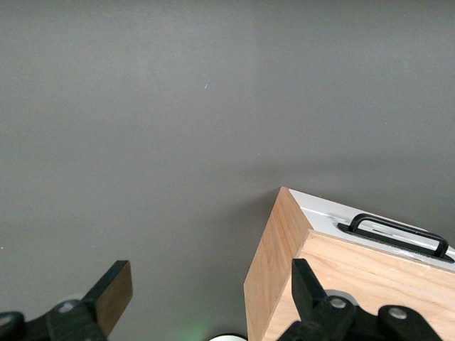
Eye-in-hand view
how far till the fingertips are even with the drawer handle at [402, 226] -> 10.5 inches.
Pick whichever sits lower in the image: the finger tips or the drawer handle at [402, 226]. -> The finger tips.
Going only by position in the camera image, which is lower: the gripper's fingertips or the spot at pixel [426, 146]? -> The gripper's fingertips.
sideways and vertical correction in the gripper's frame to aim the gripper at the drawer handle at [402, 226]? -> 11.2 inches right, then 1.8 inches down.
